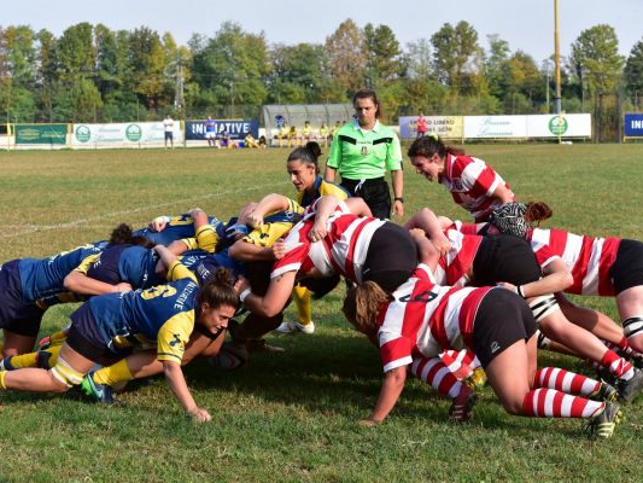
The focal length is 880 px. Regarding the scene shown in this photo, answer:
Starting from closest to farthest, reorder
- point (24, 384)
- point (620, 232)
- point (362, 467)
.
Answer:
point (362, 467) → point (24, 384) → point (620, 232)

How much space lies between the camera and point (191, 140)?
48350 millimetres

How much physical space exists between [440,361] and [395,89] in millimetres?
72674

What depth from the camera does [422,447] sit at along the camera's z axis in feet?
14.5

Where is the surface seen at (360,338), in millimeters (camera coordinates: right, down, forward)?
(312, 786, 7078)

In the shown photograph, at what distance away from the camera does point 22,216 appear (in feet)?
47.9

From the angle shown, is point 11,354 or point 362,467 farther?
point 11,354

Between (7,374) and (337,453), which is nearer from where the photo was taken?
(337,453)

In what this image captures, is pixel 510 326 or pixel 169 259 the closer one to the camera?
pixel 510 326

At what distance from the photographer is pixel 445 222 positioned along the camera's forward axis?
18.7 feet

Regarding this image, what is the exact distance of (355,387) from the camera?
5708 mm

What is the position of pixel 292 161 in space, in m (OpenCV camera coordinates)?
(-0.21, -0.58, 6.28)

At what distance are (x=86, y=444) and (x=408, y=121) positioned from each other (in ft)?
141

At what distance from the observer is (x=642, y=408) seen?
5035mm

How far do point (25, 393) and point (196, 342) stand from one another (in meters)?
1.20

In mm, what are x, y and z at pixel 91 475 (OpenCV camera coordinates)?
(-1098, 1112, 4191)

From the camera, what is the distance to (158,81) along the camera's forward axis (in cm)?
7914

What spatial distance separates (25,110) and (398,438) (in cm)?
6537

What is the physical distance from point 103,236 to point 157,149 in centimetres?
3185

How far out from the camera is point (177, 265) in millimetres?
5477

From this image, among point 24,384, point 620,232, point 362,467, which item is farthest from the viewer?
point 620,232

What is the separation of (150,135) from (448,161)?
139ft

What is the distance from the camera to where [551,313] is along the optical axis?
528cm
